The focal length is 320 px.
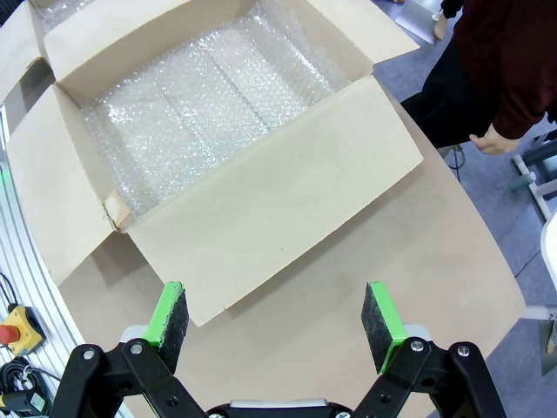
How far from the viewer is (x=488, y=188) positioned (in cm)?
132.7

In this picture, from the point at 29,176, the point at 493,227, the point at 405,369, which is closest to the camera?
the point at 405,369

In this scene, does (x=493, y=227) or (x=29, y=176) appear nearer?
(x=29, y=176)

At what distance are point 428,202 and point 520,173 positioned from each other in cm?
147.2

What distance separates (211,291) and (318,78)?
0.331 metres

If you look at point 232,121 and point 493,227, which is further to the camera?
point 493,227

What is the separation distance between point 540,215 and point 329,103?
5.554 ft

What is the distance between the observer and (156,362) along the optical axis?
0.270 ft

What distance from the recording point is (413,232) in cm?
41.9

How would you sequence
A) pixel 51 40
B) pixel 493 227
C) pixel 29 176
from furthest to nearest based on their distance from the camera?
1. pixel 493 227
2. pixel 51 40
3. pixel 29 176

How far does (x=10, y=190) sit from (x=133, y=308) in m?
0.504

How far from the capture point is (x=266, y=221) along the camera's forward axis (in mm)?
357

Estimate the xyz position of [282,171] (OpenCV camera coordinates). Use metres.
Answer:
(0.004, -0.051, 0.358)

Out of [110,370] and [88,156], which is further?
[88,156]

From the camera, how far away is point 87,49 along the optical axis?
363 mm

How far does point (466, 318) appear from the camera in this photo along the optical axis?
0.396 m

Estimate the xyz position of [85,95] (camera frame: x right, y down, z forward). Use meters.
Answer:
(-0.318, -0.197, 0.420)

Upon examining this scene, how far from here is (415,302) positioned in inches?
15.68

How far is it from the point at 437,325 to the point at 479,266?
0.115 meters

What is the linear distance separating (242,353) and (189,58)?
1.496ft

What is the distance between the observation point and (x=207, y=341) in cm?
37.6

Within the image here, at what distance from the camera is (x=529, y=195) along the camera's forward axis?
1337 mm

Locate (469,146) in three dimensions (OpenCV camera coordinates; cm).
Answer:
(97.3, -34.9, 137.0)
